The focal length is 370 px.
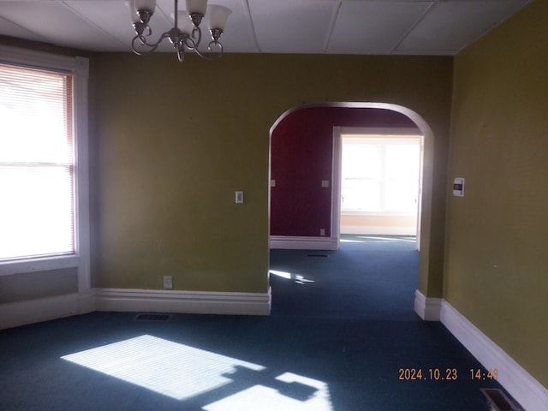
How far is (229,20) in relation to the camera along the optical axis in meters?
2.65

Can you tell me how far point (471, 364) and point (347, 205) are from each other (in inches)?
249

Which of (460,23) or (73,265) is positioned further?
(73,265)

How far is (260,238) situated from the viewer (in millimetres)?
3475

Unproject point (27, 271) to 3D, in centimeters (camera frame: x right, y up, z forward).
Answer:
(-214, -58, 322)

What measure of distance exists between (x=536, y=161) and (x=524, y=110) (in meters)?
0.35

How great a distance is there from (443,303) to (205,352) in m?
2.18

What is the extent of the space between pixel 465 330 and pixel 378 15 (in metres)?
2.46

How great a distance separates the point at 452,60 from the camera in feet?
10.8

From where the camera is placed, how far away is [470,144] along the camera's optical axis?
297 centimetres

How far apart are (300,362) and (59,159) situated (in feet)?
8.93

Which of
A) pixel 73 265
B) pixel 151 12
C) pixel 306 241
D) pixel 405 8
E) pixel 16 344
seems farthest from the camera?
pixel 306 241

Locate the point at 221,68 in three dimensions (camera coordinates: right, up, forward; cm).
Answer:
(-48, 125, 339)

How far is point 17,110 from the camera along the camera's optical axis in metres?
3.13

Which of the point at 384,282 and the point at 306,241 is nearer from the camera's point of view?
the point at 384,282

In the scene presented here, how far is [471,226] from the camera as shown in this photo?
292 cm

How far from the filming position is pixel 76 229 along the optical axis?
3459mm

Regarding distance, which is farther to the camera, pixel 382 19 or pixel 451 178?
pixel 451 178

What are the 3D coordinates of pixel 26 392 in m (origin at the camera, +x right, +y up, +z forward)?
(-1.51, -1.14, 2.27)

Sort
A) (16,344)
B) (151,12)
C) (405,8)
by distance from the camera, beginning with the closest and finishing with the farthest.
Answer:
(151,12) → (405,8) → (16,344)

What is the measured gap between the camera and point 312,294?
416 cm

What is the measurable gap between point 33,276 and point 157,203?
123cm

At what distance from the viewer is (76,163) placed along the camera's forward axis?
3.41m
